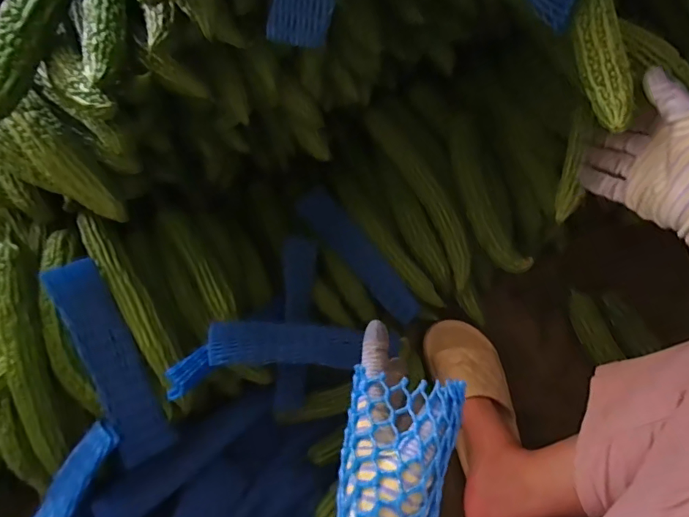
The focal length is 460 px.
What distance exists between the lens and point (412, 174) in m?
0.662

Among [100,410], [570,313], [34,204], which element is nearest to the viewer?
[100,410]

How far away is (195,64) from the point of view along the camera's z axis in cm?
50.8

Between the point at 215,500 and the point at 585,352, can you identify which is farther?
the point at 585,352

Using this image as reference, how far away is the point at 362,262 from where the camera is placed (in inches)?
26.22

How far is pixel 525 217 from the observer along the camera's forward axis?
2.168ft

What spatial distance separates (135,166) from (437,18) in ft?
1.365

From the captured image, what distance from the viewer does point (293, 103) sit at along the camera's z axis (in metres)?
0.594

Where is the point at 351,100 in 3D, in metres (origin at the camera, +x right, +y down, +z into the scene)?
(0.010, -0.218, 0.636)

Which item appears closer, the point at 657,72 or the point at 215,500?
the point at 657,72

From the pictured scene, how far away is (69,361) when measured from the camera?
53.7 centimetres

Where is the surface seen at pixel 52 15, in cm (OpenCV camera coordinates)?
(-31.1, -26.0, 50.5)

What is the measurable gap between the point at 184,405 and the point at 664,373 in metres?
0.510

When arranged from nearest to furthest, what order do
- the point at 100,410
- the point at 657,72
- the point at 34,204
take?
1. the point at 657,72
2. the point at 100,410
3. the point at 34,204

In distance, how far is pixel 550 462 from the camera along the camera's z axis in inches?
19.64

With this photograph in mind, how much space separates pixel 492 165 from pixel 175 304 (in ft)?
1.534

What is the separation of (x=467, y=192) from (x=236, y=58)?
1.126 feet

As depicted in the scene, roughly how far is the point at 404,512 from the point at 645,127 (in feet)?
1.222

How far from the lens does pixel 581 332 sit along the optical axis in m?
0.656

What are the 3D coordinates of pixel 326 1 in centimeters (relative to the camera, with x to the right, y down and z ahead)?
(-1.6, -22.7, 40.7)

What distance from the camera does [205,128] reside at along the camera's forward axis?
24.06 inches

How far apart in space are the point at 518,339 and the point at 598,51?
422 millimetres
